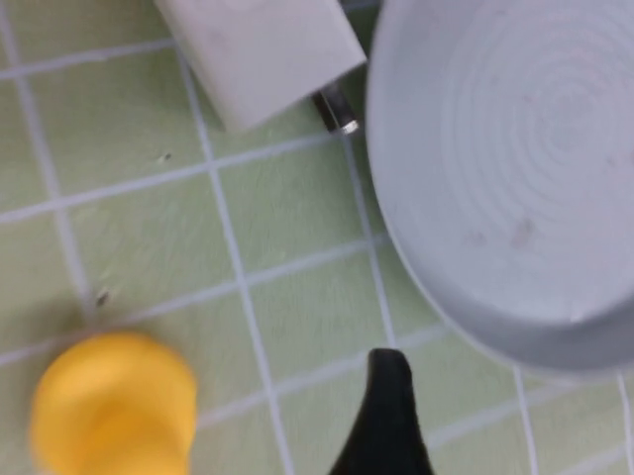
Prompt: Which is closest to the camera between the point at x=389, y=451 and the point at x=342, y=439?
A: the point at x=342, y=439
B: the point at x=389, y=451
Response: B

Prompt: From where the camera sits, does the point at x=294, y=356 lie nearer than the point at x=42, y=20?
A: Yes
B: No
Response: B

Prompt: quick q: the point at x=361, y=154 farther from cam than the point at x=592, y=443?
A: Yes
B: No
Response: B

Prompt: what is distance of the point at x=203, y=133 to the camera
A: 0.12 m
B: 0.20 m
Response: B

